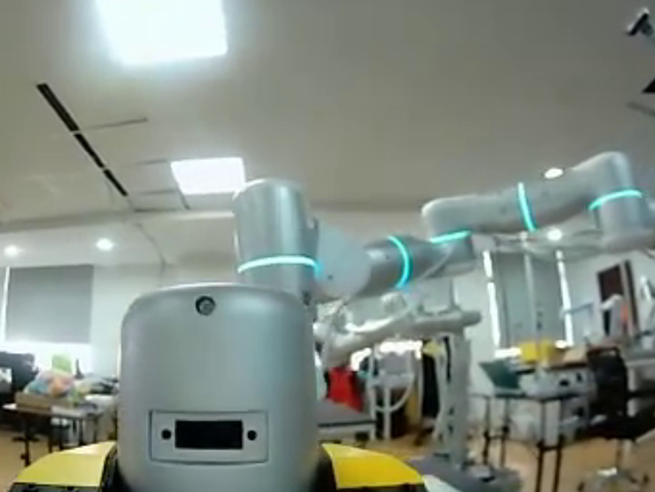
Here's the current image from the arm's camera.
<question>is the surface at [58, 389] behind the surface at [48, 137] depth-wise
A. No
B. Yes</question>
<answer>A.</answer>
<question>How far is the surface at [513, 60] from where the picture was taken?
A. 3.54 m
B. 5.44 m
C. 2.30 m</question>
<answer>C.</answer>
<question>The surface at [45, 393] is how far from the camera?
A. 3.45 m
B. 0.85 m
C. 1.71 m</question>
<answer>C.</answer>
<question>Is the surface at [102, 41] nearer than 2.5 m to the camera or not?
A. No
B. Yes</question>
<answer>B.</answer>
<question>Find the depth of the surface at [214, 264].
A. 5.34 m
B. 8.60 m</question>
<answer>A.</answer>
